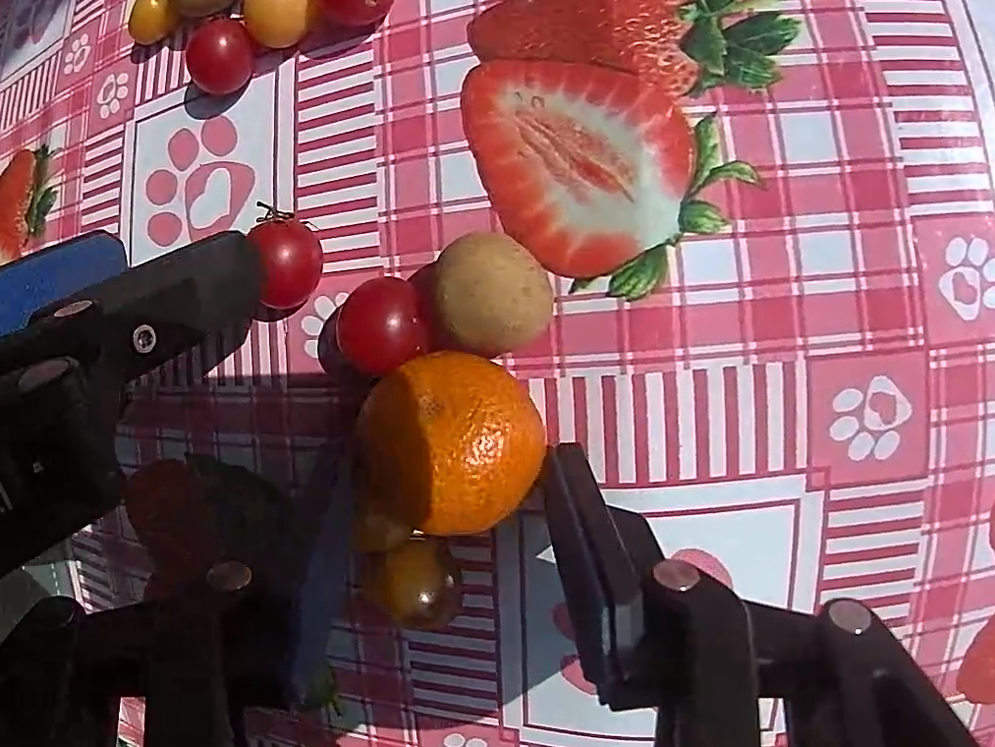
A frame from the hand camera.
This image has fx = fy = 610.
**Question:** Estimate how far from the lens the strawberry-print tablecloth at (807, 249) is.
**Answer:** ~11.4 cm

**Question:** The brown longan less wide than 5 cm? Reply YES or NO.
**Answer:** YES

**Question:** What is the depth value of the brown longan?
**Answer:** ~11.7 cm

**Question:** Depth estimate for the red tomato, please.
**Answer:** ~12.9 cm

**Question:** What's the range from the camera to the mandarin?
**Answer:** ~10.7 cm

